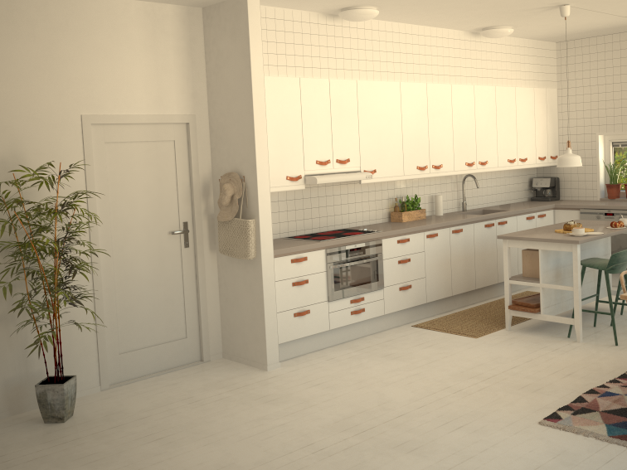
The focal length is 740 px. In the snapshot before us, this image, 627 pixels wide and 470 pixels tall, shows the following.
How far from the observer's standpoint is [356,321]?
21.4 ft

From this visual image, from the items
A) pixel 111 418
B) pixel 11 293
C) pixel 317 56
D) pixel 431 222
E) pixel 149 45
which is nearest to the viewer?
pixel 11 293

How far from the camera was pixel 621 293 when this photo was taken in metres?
7.08

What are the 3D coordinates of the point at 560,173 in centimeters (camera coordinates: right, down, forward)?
(311, -77, 913)

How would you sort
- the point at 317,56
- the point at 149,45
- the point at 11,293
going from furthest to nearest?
the point at 317,56 → the point at 149,45 → the point at 11,293

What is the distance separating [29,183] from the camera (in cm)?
512

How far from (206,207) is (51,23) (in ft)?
5.99

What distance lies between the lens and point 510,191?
29.5 ft

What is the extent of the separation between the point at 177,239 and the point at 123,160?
79cm

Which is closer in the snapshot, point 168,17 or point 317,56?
point 168,17

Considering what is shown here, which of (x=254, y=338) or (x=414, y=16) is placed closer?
(x=254, y=338)

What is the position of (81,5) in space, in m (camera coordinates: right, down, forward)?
(-1.66, -1.65, 5.28)

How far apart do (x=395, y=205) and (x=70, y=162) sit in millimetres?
3374

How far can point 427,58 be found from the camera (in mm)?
7334

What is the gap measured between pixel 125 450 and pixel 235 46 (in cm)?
303

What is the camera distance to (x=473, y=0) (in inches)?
239

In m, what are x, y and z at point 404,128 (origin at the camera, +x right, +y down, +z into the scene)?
(0.89, -1.04, 7.14)

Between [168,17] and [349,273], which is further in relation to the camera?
[349,273]

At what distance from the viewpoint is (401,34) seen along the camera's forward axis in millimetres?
7062

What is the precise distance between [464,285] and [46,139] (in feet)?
14.2

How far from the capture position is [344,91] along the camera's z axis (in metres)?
6.58

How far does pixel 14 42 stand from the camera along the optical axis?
16.4 ft

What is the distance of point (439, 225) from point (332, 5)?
7.84ft
